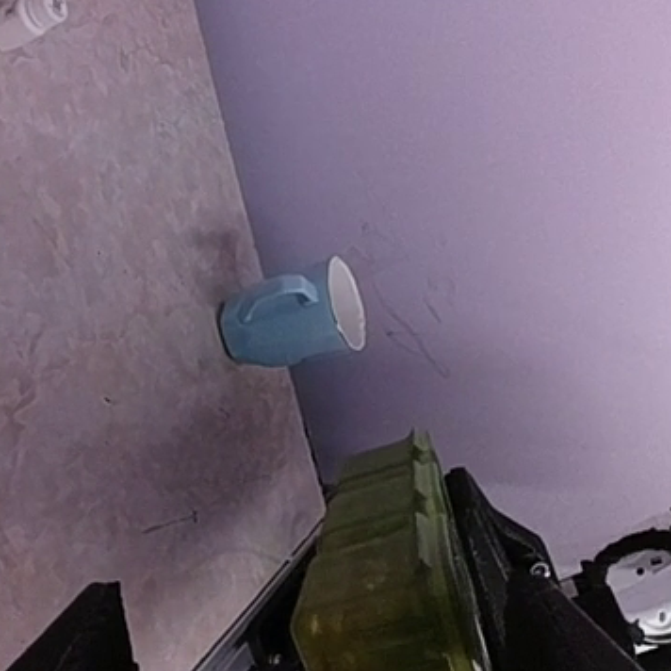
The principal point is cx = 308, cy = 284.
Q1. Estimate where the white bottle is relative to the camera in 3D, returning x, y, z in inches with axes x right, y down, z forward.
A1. (-7.4, -6.4, 14.7)

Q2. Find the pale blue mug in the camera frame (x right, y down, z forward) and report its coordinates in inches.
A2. (-0.5, 1.1, 21.3)

